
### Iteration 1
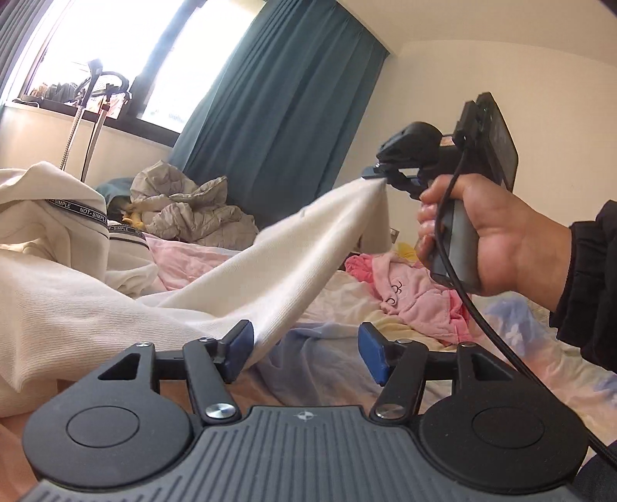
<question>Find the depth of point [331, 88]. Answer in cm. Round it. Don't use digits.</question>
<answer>one hundred eighty-nine centimetres</answer>
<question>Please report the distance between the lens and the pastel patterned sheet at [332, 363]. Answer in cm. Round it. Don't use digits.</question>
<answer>thirty-nine centimetres</answer>
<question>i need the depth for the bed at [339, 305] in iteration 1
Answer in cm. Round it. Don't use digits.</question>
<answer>seventy-three centimetres</answer>
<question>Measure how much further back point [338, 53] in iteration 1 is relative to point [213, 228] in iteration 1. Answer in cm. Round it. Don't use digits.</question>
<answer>fifty-three centimetres</answer>

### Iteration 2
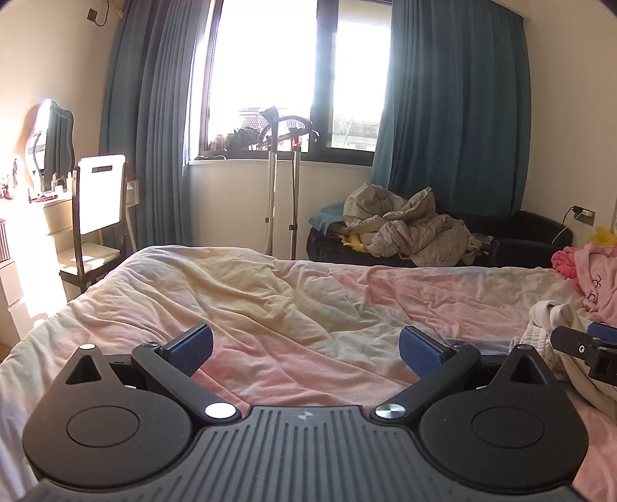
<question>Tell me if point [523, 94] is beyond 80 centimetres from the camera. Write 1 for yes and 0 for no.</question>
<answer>1</answer>
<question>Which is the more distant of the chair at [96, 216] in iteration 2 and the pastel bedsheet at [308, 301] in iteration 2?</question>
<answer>the chair</answer>
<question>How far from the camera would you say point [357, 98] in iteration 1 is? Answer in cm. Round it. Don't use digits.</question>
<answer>two hundred seven centimetres</answer>
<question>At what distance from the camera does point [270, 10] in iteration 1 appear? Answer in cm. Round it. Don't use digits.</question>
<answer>one hundred thirty-five centimetres</answer>
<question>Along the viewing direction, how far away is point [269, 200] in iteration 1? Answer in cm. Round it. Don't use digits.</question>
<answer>one hundred ninety-nine centimetres</answer>
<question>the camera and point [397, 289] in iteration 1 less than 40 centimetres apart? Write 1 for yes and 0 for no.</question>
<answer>0</answer>
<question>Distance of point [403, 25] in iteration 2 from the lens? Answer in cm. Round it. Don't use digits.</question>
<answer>one hundred thirty-two centimetres</answer>
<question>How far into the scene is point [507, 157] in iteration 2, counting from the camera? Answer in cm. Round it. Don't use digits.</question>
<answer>one hundred sixty-four centimetres</answer>
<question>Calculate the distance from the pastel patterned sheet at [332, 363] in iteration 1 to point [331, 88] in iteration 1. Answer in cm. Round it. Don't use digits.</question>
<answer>two hundred seven centimetres</answer>
